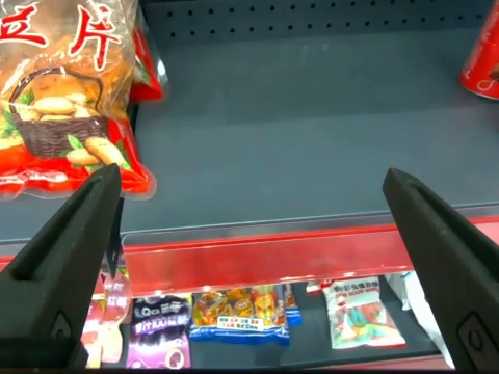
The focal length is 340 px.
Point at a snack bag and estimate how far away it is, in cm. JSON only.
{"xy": [237, 313], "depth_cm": 53.6}
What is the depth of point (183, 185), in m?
0.258
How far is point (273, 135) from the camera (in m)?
0.298
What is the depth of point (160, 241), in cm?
22.7
